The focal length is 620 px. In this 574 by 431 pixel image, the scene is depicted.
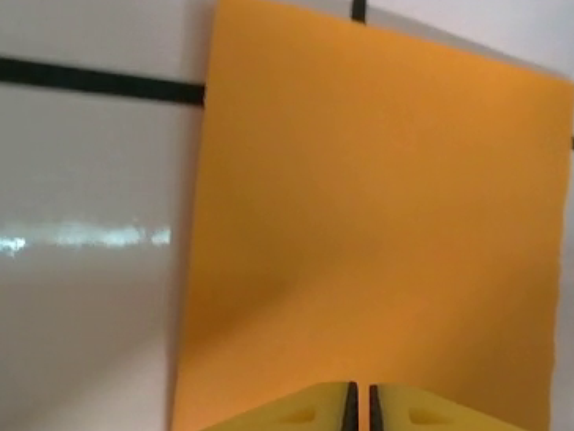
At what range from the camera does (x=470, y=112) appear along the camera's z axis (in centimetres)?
14.0

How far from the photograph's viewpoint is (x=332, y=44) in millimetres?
119

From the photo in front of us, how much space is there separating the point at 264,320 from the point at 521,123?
0.08 meters

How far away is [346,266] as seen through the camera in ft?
0.42

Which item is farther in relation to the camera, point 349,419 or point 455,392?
point 455,392

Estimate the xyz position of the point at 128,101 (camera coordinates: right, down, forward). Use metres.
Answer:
(-0.025, -0.018, 0.101)

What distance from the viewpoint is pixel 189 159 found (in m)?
0.11

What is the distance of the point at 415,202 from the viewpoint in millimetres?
134

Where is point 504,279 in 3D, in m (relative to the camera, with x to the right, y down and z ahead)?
(0.055, 0.016, 0.153)

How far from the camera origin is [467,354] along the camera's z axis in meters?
0.15

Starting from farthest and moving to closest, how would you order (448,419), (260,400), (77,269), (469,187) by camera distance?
(469,187) > (260,400) > (77,269) > (448,419)

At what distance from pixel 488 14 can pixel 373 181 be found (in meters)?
0.05

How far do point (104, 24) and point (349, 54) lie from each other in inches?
1.84

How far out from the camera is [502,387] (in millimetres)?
158

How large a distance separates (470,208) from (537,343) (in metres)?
0.05

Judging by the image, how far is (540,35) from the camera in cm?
15.1

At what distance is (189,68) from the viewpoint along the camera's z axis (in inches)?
4.15

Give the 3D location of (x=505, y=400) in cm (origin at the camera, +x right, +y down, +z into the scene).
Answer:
(5.7, 4.8, 15.9)

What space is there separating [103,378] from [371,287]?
0.180 feet

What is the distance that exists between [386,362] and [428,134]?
5.1 cm

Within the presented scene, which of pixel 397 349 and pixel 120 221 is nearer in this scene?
pixel 120 221

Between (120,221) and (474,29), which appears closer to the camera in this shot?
(120,221)

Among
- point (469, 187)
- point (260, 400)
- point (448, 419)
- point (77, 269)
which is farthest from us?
point (469, 187)
